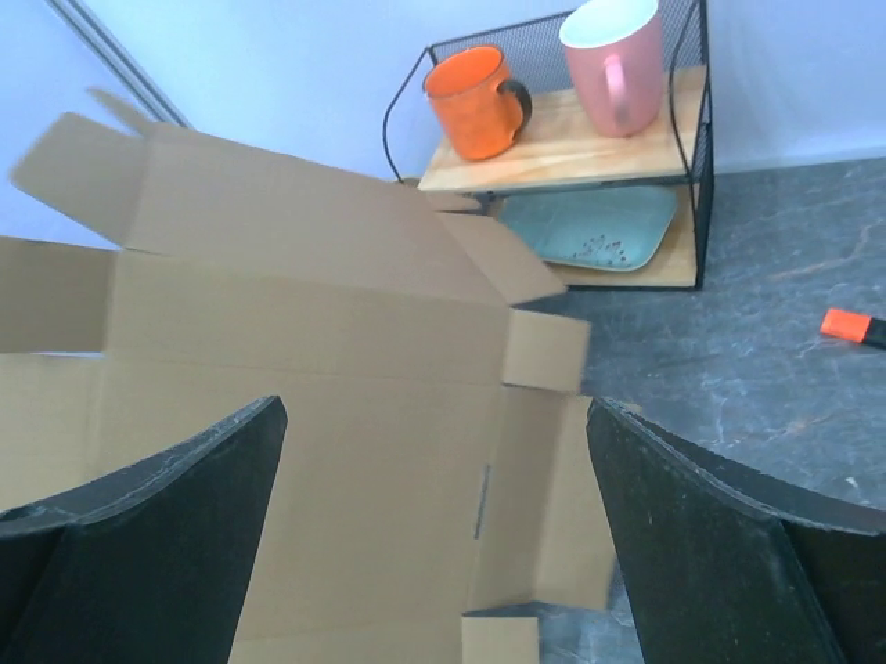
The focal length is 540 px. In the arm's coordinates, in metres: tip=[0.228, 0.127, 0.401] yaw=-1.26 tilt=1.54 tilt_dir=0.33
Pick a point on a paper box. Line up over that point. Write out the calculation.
Paper box: pixel (435, 498)
Spot straight below the gripper: (636, 635)
Offset right in the picture ≈ -0.100 m
Offset up in the picture ≈ 0.070 m
Picture right, in the arm's axes = (cos(yaw), sin(yaw)) = (cos(-1.26), sin(-1.26)) = (0.306, -0.952)
Picture up, in the arm's axes = (-sin(yaw), cos(yaw)) = (0.952, 0.306)
Move = offset right × picture right + offset up × picture up = -0.100 × (0.306, -0.952) + 0.070 × (0.952, 0.306) = (0.036, 0.117) m
New position = tip + move = (0.228, 0.127) + (0.036, 0.117) = (0.264, 0.244) m
Length of the move = √(0.036² + 0.117²) = 0.122 m
Lined up before the move (within 0.02 m)? 0.122 ≥ 0.02, so no
